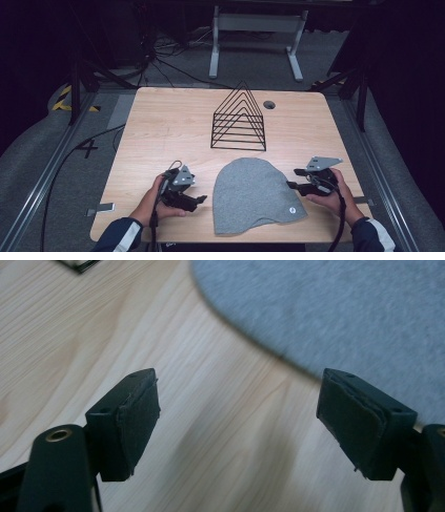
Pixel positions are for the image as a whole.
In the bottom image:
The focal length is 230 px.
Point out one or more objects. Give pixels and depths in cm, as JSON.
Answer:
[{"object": "curved beanie", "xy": [335, 307], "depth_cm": 16.1}]

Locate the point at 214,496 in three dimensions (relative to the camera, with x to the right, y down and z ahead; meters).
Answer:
(-0.004, 0.054, 0.110)

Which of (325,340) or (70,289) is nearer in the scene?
(325,340)

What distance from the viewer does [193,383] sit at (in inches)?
5.36

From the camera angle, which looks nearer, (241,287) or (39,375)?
(39,375)

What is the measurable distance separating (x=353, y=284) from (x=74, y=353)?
8.04 inches

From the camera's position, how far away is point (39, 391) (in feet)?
0.437

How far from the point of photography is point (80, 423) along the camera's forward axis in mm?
126

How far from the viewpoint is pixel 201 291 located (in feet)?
0.555

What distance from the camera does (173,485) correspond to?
11.2 centimetres

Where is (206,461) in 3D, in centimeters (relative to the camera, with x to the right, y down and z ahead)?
(-0.8, 3.9, 11.7)

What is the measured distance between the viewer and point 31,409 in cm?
12.8

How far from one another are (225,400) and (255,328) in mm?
55

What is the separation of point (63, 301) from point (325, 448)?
0.657 ft

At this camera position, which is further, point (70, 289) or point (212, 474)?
point (70, 289)

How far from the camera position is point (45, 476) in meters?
0.051

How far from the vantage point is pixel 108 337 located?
0.494 feet

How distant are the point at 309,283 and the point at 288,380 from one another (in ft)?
0.284
